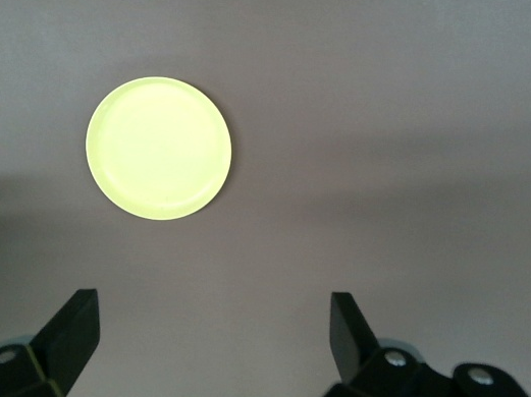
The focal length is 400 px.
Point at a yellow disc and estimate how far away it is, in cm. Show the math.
Location: (157, 135)
Edges: (86, 148), (230, 148)
Size in pixels = 230 - 86 = 144 px
Real size ≈ 19.0 cm
Depth = focal length × real size / size in pixels = 400 × 19.0 / 144 = 52.8 cm
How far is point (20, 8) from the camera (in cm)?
49.9
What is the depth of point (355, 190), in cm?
52.7
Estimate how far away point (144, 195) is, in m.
0.53
